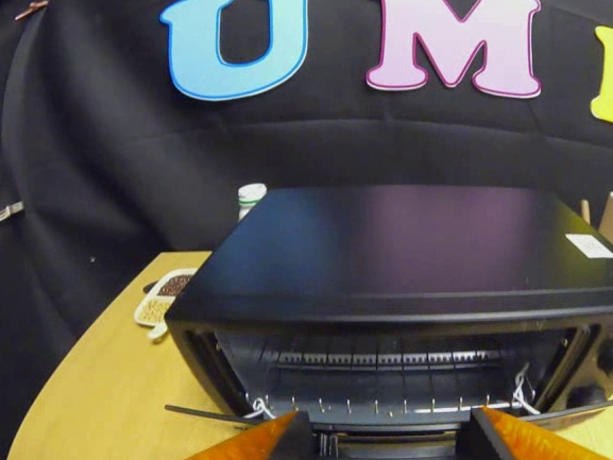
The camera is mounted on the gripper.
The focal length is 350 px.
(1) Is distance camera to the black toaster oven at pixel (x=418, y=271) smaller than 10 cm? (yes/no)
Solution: No.
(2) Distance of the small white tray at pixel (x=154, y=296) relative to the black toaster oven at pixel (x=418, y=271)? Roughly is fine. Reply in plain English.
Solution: About 47 cm.
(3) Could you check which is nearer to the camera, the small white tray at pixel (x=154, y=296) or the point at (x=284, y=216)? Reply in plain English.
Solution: Going with the point at (x=284, y=216).
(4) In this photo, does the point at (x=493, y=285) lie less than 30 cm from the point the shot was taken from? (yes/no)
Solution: Yes.
